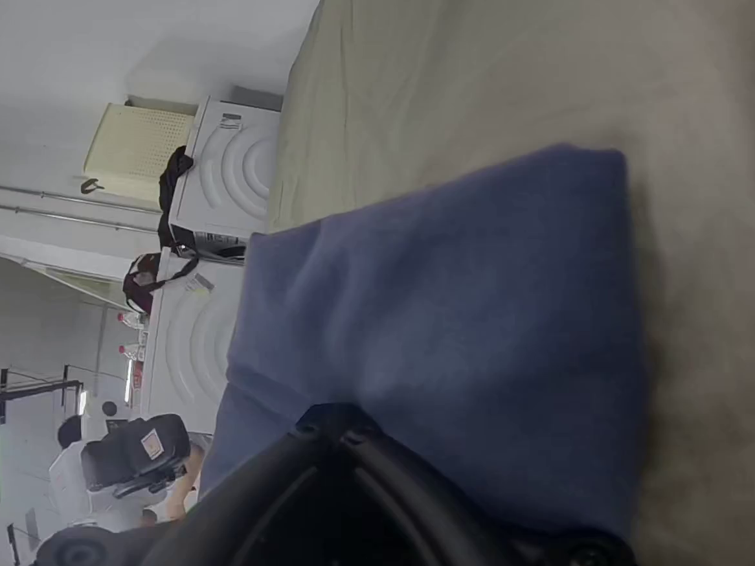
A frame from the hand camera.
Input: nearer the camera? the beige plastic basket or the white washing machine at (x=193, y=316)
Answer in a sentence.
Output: The closer one is the white washing machine.
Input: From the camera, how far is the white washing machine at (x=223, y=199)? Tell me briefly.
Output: Maybe 122.5cm.
